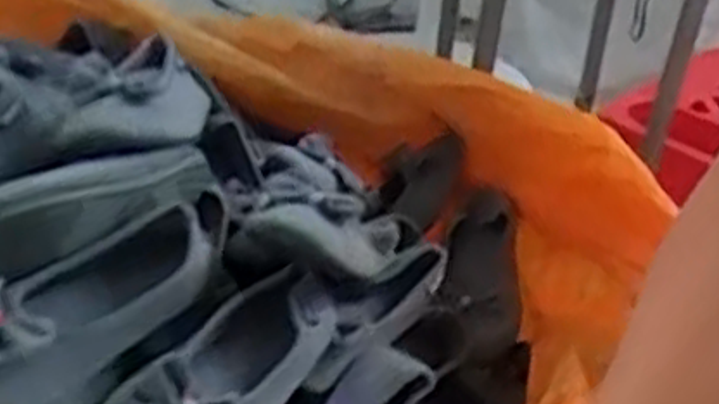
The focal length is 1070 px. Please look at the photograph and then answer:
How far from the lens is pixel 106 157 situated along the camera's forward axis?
0.804 metres

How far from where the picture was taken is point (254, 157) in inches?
43.26

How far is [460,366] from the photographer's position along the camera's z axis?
1.045m

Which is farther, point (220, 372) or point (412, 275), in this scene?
point (412, 275)

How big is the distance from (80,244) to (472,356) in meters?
0.449

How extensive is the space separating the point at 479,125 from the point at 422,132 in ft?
0.224

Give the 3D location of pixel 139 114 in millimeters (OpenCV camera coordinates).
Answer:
(-173, -69, 845)

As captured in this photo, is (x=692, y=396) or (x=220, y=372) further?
(x=220, y=372)

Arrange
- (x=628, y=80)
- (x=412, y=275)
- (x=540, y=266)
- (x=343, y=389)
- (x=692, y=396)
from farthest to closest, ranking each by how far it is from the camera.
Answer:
(x=628, y=80), (x=540, y=266), (x=412, y=275), (x=343, y=389), (x=692, y=396)

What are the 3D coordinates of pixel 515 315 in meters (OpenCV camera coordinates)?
(0.163, 0.118, 1.103)

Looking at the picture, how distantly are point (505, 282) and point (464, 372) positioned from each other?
0.113m

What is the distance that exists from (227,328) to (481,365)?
36.9 centimetres

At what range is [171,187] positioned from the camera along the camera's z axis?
821mm

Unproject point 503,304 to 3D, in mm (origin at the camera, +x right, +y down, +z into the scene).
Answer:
(149, 106, 1094)

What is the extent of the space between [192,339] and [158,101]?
0.223 m

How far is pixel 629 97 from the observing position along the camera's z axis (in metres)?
1.559

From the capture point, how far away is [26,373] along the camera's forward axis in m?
0.691

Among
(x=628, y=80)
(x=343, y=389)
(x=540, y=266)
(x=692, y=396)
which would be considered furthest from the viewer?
(x=628, y=80)

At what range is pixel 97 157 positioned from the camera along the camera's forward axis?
31.60 inches

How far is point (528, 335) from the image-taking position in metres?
1.100

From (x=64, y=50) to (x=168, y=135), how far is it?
14.40 inches

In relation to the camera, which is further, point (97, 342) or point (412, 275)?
point (412, 275)

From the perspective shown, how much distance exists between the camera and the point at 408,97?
1286mm
